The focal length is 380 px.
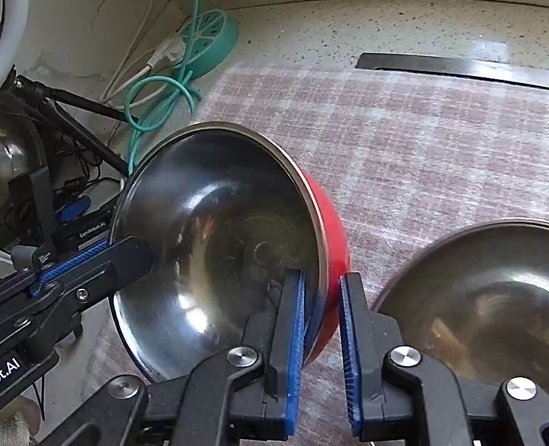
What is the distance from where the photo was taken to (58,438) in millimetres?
57

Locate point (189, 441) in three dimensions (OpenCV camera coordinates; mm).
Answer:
(-16, 38, 58)

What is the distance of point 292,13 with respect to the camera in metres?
0.457

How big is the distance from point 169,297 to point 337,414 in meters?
0.147

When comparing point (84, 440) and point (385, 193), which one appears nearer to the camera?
point (84, 440)

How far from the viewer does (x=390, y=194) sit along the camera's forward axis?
0.271m

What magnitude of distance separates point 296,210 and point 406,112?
0.598 feet

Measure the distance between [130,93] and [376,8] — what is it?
1.035ft

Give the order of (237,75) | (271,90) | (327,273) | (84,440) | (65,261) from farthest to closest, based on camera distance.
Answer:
(237,75), (271,90), (65,261), (327,273), (84,440)

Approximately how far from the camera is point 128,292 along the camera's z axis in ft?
0.555

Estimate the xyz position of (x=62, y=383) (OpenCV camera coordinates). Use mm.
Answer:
(-291, 222, 428)

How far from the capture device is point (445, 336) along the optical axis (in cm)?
16.9

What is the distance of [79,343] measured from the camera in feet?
1.420

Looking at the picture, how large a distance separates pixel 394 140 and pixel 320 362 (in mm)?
178

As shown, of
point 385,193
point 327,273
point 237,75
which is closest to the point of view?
point 327,273

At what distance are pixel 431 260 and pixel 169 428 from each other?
0.469 feet

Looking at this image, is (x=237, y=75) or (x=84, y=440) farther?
(x=237, y=75)

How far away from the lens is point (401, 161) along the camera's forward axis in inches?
10.82

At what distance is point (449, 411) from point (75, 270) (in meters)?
0.144

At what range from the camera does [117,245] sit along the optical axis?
0.158m

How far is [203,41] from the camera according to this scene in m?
0.485

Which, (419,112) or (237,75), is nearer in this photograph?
(419,112)

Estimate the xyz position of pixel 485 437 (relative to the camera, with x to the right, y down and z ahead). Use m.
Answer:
(0.043, 0.048, 0.064)
